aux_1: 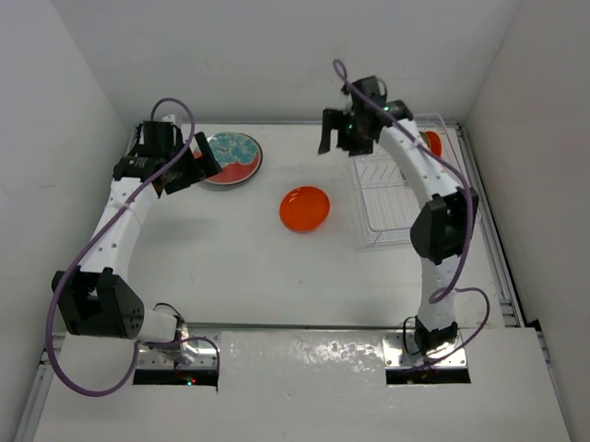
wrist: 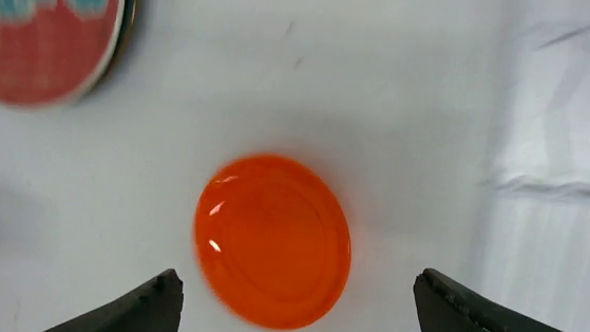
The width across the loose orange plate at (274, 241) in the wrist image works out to 14cm.
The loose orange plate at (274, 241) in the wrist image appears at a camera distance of 36cm.
